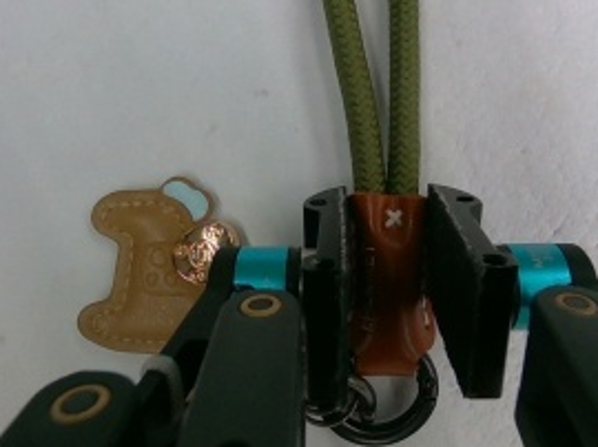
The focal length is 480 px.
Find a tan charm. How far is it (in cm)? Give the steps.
Position in the image: (142, 266)
Opposite edges: (85, 337), (194, 184)
Size in pixels = √((194 − 85)² + (337 − 184)²) = 188 px
Real size ≈ 4.5 cm
Distance from the camera = focal length × real size ÷ size in pixels = 480 × 4.5 ÷ 188 = 11.5 cm
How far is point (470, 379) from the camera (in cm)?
7.7
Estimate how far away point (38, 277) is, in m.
0.114
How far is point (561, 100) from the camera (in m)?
0.114
